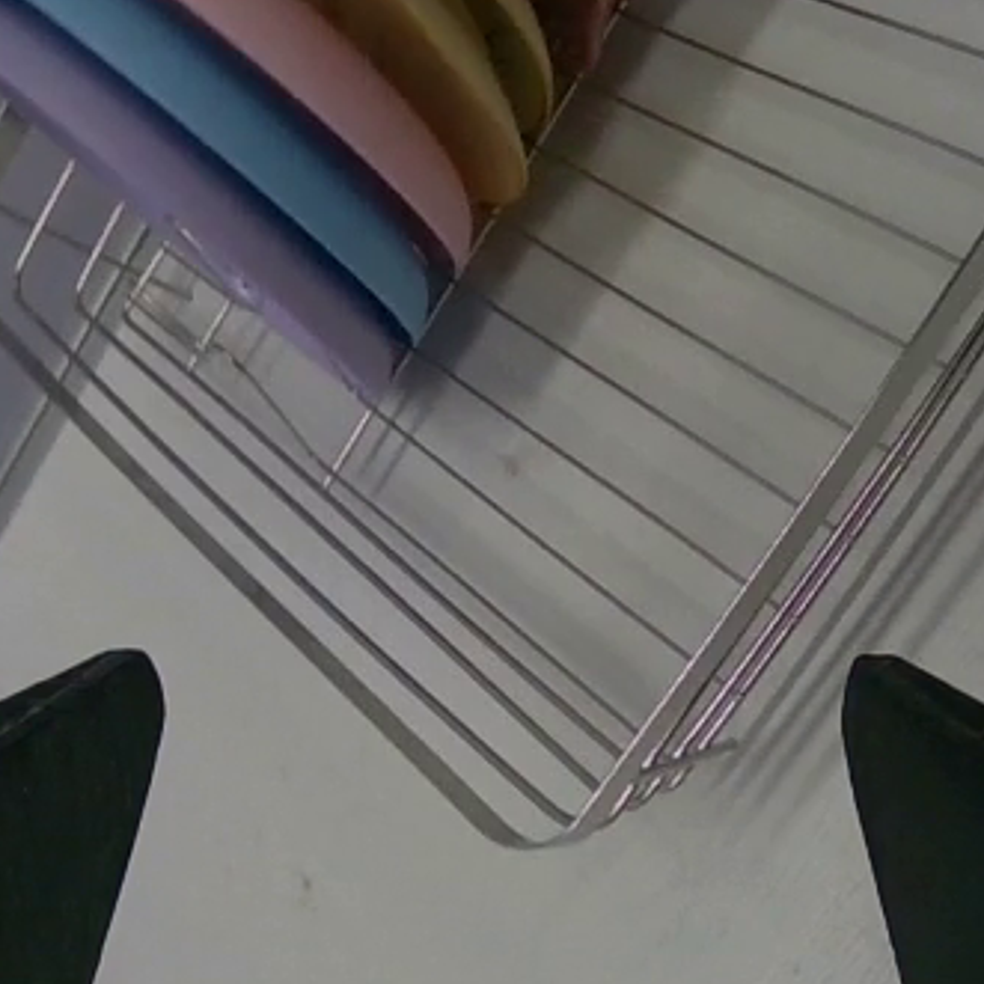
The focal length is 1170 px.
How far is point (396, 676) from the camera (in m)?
0.457
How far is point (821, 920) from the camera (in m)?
0.362
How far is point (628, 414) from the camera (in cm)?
42.8
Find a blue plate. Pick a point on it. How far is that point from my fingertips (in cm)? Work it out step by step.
Where the fingertips would meet: at (500, 677), depth ≈ 14.9 cm
Blue plate: at (188, 81), depth ≈ 31.9 cm
Forward = object depth − fingertip depth = 31.9 − 14.9 = 17.0 cm
Right of the fingertips ≈ -9.3 cm
Down from the fingertips ≈ -14.5 cm
Straight-line distance = √(forward² + right² + down²) = √(17.0² + (-9.3)² + (-14.5)²) = 24.2 cm
